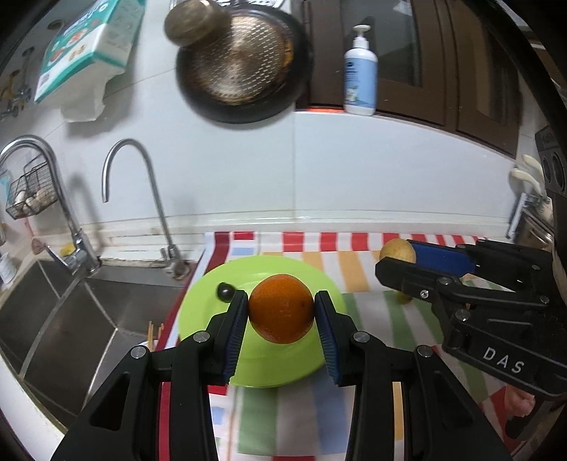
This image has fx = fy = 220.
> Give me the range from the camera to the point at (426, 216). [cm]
approx. 41.7 cm
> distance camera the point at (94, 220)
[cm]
approx. 42.4 cm
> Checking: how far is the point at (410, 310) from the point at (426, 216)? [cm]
approx. 25.7 cm
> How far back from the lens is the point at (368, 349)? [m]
approx. 0.070 m
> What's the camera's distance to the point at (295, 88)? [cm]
approx. 27.8 cm
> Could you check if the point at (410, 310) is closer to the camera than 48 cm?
yes
